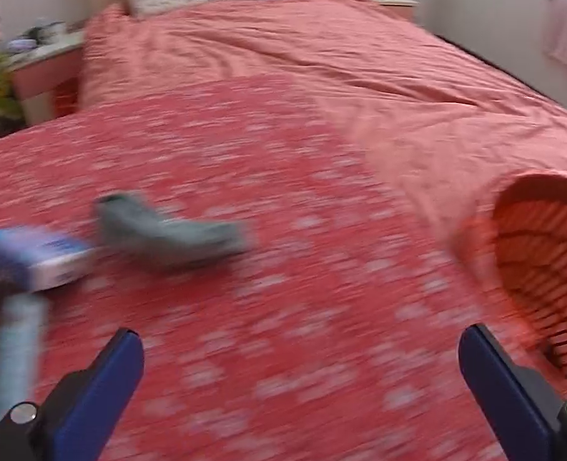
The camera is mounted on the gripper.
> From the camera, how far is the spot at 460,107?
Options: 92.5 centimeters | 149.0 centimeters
92.5 centimeters
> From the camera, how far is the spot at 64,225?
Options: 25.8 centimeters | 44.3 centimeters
25.8 centimeters
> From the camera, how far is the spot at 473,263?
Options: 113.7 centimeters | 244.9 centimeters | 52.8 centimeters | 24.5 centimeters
24.5 centimeters
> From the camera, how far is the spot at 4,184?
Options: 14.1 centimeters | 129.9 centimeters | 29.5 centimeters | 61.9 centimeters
29.5 centimeters
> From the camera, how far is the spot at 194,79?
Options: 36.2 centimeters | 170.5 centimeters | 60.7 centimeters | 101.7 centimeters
101.7 centimeters
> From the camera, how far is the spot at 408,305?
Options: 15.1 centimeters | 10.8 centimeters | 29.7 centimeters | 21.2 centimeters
21.2 centimeters
